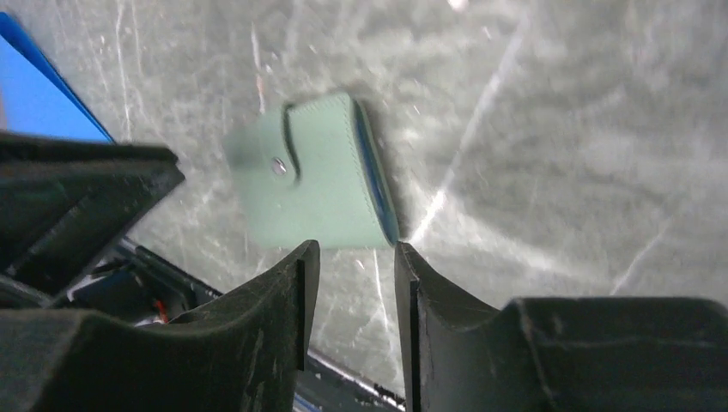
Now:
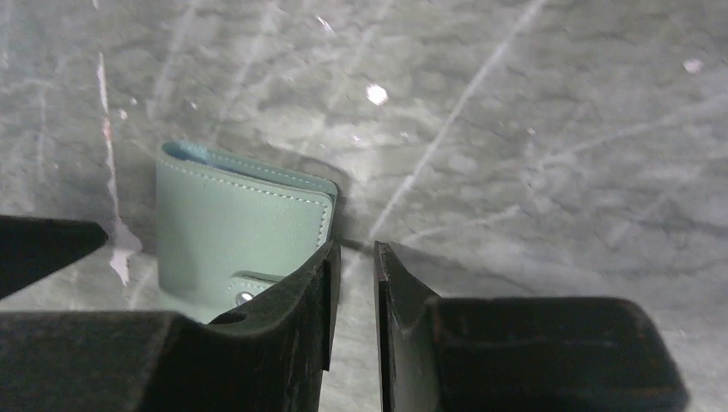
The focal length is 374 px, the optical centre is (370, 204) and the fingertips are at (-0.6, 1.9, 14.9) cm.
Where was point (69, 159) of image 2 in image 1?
[239, 113]
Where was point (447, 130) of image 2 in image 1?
[530, 13]
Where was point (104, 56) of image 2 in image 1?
[254, 24]
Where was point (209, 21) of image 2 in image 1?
out of view
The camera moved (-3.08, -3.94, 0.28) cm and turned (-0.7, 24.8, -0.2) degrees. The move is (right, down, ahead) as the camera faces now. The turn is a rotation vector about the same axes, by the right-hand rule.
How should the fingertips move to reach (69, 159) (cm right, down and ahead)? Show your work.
In image 1: (239, 113)
Lens distortion: small
Corrected for the turn = (239, 113) rotated by (0.7, -24.8, 0.2) degrees = (7, 78)
Parallax in y = 78 - 159 = -81 px
Pixels from centre = 78 - 204 = -126 px
Depth = (focal length · move down - pixels from centre · move ahead) / parallax = (374 · (-3.94) - (-126) · 0.28) / (-81) = (-1473.56 - (-35.28)) / (-81) = -1438.28 / (-81) = 17.8 cm
Right of the camera ≈ -14.6 cm
Down from the camera ≈ -2.2 cm
Offset = (right, down, depth) - fingertips = (-14.6, -2.2, 17.8) - (-0.6, 1.9, 14.9) = (-14.0, -4.1, 2.9) cm
Would the fingertips close on that exact spot? no
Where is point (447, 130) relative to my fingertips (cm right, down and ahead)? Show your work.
In image 1: (530, 13)
Lens distortion: small
Corrected for the turn = (530, 13) rotated by (0.7, -24.8, 0.2) degrees = (360, 23)
Parallax in y = 23 - 130 = -107 px
Pixels from centre = 23 - 204 = -181 px
Depth = (focal length · move down - pixels from centre · move ahead) / parallax = (374 · (-3.94) - (-181) · 0.28) / (-107) = (-1473.56 - (-50.68)) / (-107) = -1422.88 / (-107) = 13.3 cm
Right of the camera = (x - centre x) · depth / focal length = (447 - 370) · 13.3 / 374 = 2.7 cm
Down from the camera = (y - centre y) · depth / focal length = (130 - 204) · 13.3 / 374 = -2.6 cm
Offset = (right, down, depth) - fingertips = (2.7, -2.6, 13.3) - (-0.6, 1.9, 14.9) = (3.3, -4.5, -1.6) cm
Would the fingertips close on that exact spot? no
